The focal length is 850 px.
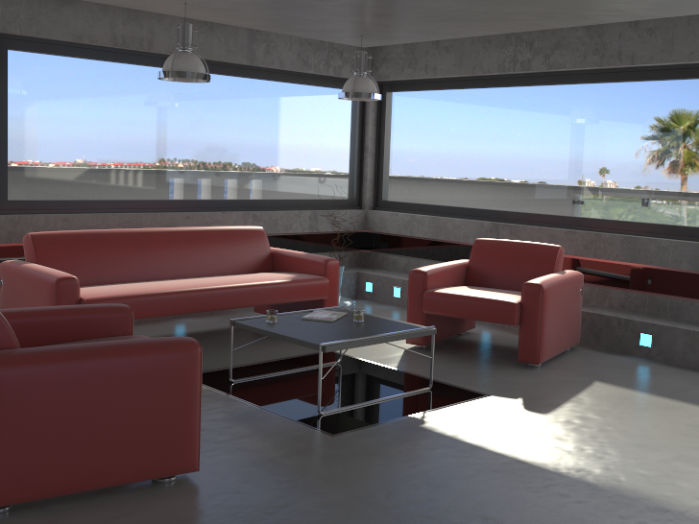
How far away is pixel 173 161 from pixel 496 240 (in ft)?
10.6

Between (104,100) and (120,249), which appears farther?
(104,100)

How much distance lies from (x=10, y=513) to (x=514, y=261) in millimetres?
4776

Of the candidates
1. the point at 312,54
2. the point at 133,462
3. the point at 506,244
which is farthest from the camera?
the point at 312,54

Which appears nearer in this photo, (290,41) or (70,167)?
(70,167)

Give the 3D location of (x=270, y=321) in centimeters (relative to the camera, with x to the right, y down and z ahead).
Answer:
(-53, 40, 576)

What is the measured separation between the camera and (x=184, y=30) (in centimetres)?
626

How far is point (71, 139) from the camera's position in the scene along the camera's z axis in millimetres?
7605

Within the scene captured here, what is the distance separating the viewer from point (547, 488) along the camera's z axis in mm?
4088

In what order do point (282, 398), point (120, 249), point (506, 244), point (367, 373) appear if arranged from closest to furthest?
1. point (282, 398)
2. point (367, 373)
3. point (120, 249)
4. point (506, 244)

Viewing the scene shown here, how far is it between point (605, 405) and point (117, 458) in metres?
3.22

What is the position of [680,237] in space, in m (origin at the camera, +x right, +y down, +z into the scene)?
(2.84, -0.21, 7.25)

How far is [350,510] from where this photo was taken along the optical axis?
377 centimetres

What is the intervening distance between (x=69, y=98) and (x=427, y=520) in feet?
17.8

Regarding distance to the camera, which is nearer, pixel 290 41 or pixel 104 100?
pixel 104 100

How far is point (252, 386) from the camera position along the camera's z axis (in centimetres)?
575

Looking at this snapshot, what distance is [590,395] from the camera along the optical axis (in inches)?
228

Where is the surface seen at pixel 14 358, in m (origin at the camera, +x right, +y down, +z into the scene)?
(-1.38, 0.40, 3.56)

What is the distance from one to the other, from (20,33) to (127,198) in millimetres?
1741

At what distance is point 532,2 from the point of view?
18.6ft

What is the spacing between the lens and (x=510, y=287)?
7293 mm

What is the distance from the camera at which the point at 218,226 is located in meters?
7.74

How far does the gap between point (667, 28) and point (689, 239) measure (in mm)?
1802
